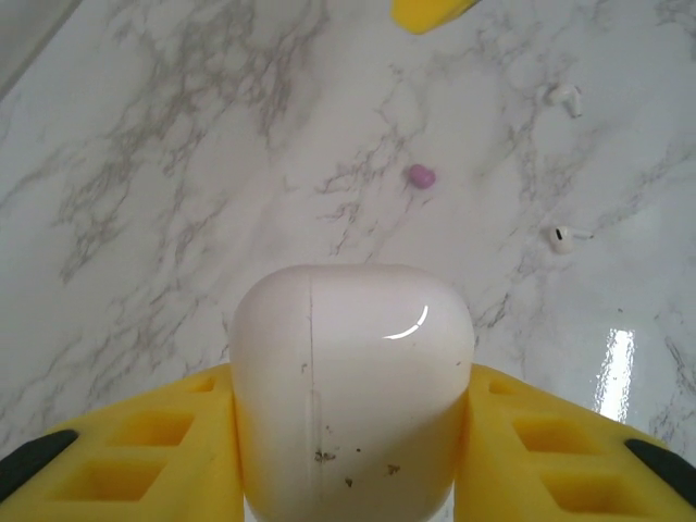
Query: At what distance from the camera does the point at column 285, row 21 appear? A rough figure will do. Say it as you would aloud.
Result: Four hundred twenty millimetres.
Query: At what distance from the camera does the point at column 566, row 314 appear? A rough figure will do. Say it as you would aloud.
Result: Three hundred millimetres.
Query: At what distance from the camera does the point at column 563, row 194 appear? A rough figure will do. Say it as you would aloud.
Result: Three hundred thirty-four millimetres.
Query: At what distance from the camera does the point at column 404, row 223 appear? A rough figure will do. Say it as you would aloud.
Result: Three hundred thirty-three millimetres.
